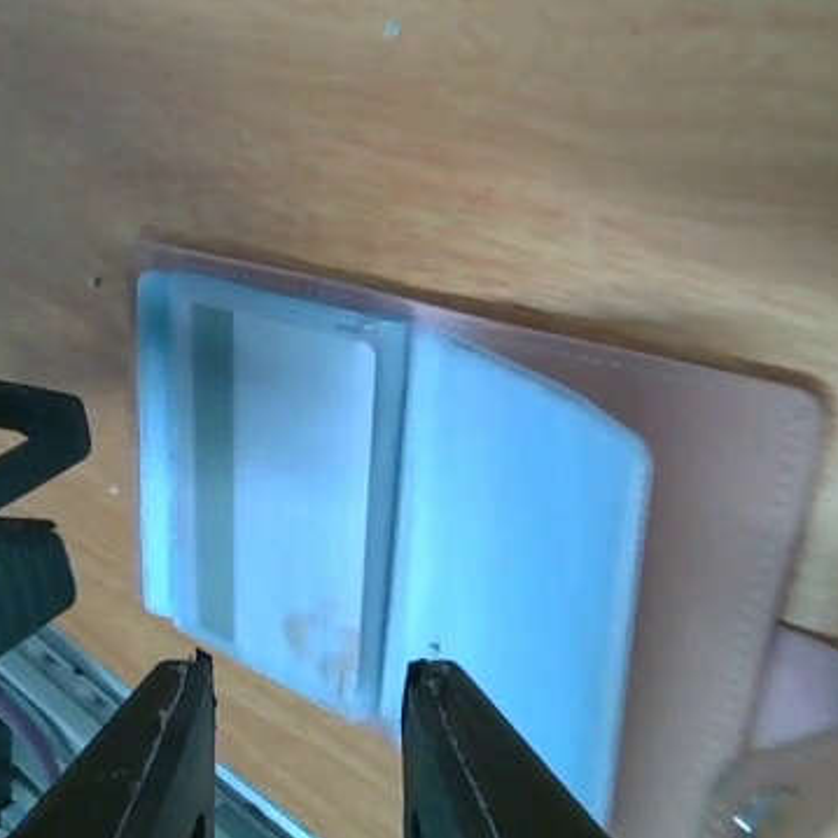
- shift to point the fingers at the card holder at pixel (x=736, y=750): right by 7.6 cm, then down by 5.6 cm
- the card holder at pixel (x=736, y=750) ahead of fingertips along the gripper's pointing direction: 4.6 cm
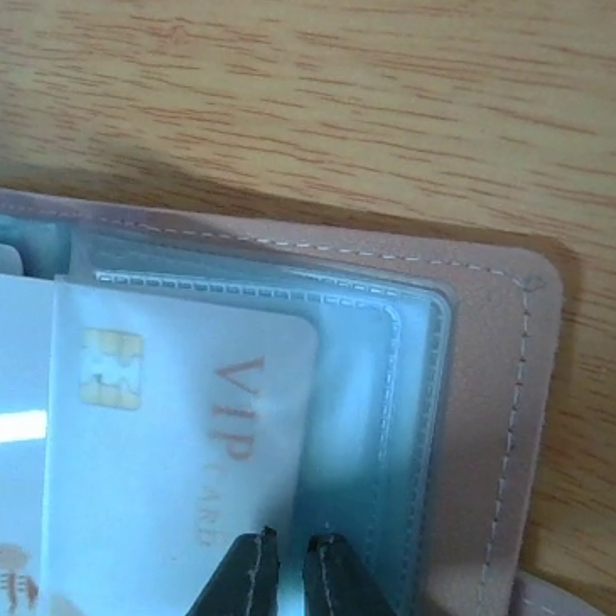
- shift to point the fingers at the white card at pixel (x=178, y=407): left by 1.6 cm, then up by 2.3 cm
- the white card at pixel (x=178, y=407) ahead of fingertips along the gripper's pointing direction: 0.7 cm
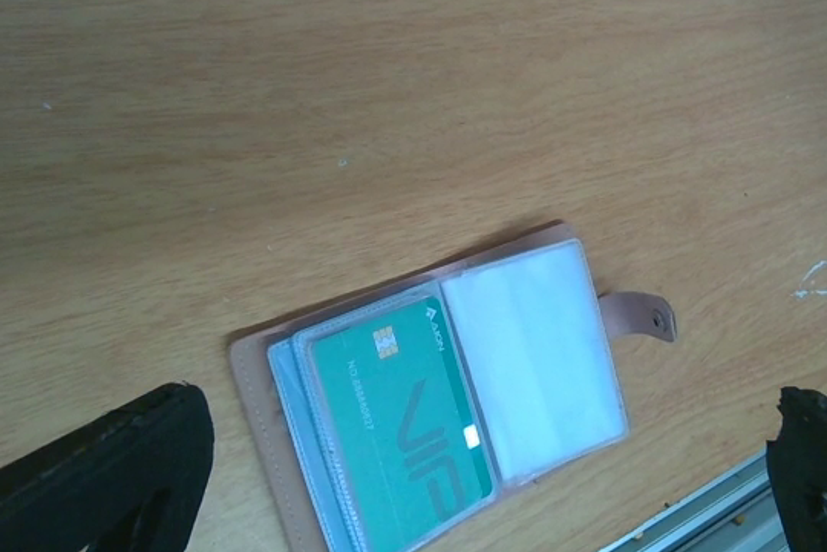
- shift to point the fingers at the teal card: left by 3.1 cm, then down by 10.9 cm
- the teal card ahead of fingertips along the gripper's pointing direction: 9.6 cm
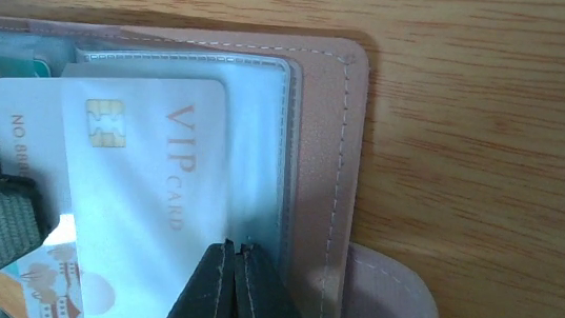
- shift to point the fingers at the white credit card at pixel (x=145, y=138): left by 2.0 cm, then up by 2.8 cm
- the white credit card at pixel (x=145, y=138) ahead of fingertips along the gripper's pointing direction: 1.0 cm
